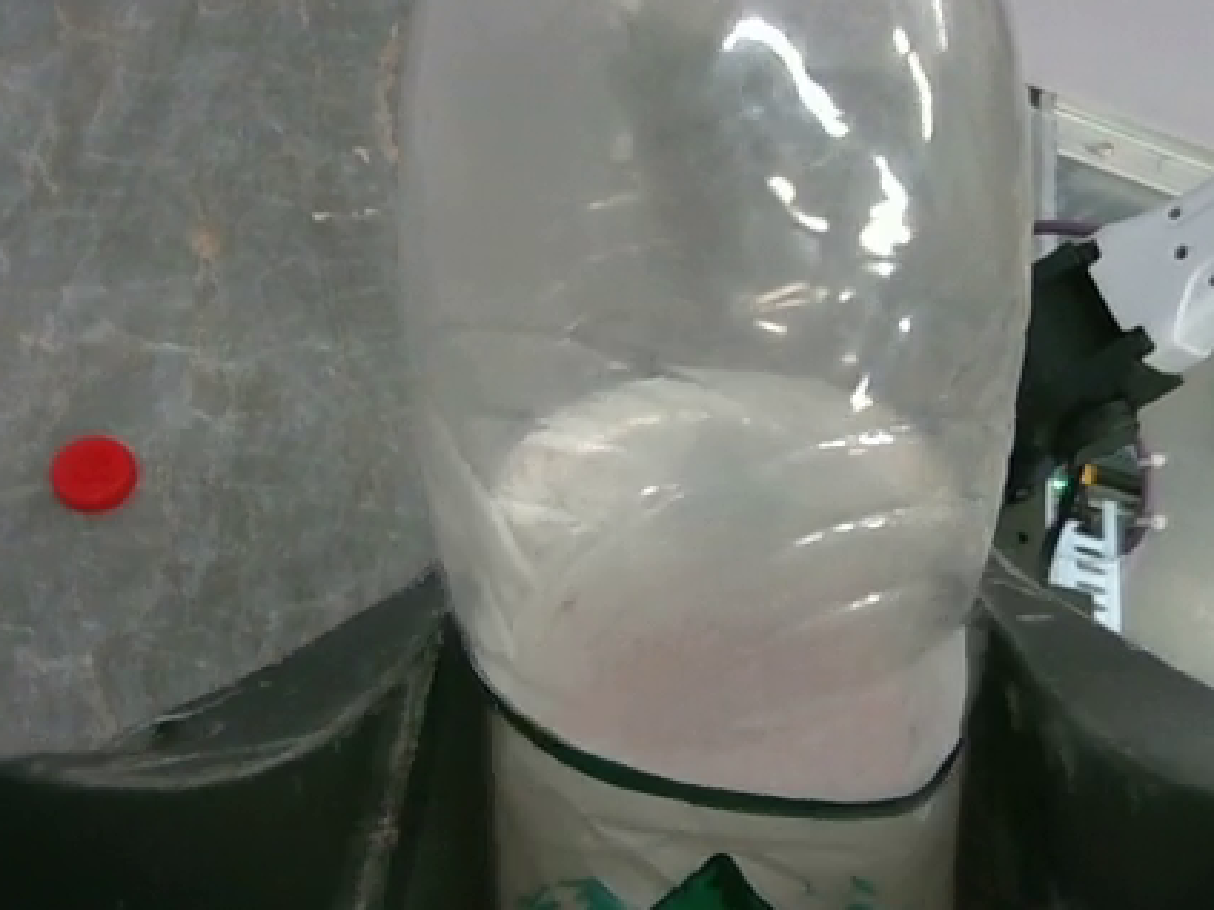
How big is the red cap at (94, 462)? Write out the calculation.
True span ~ 3.2 cm
Endpoints: (94, 436), (94, 510)
Span in the image = 510 - 436 = 74 px
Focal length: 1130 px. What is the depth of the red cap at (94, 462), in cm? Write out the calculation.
Distance from the camera = focal length * true span / span in the image = 1130 * 3.2 / 74 = 48.9 cm
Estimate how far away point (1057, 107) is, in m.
0.792
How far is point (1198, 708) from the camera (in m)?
0.079
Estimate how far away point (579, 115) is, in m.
0.089
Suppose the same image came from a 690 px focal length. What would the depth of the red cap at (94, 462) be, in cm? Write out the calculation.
Distance from the camera = focal length * true span / span in the image = 690 * 3.2 / 74 = 29.8 cm
